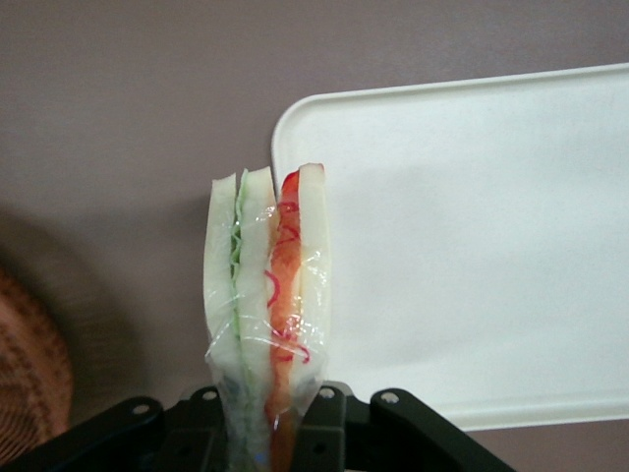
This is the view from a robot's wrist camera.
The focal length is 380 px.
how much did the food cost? can't tell from the photo
Is the sandwich @ (268, 295) more distant from the camera than 0.08 meters? (Y/N) Y
What's the length of the vector from the sandwich @ (268, 295) to point (600, 168) in m? 0.269
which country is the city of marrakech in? marrakech is in morocco.
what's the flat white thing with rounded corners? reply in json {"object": "tray"}
Could you check if point (556, 379) is closer to the camera than 0.2 meters? (Y/N) N
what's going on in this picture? a black gripper is holding a wrapped sandwich next to a white tray, with part of a brown woven object at the left edge.
